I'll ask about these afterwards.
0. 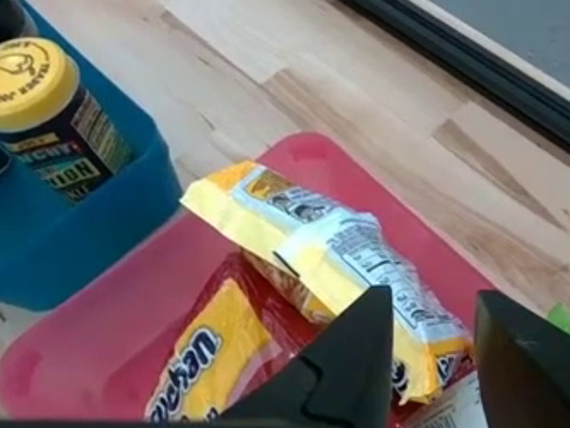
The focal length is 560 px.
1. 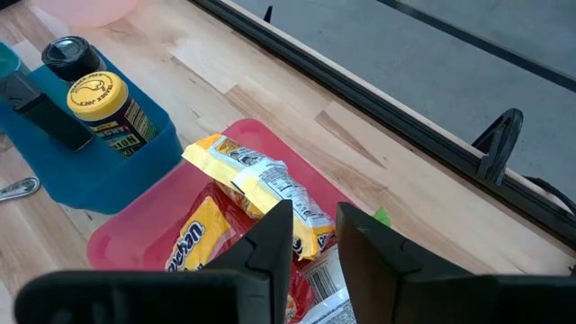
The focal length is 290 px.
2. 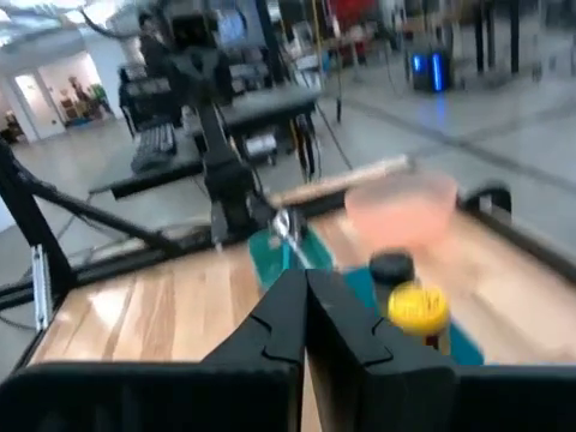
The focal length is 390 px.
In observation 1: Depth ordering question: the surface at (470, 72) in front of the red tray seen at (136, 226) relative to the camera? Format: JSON {"answer": false}
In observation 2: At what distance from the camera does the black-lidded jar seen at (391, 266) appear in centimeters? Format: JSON {"answer_cm": 39.6}
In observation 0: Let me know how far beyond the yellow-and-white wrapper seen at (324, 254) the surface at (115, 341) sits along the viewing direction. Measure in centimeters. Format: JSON {"answer_cm": 11.0}
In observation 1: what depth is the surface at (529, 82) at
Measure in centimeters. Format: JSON {"answer_cm": 147.8}
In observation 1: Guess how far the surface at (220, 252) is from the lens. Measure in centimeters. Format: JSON {"answer_cm": 20.2}
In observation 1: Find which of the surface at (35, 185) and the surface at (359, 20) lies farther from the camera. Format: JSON {"answer": "surface at (359, 20)"}
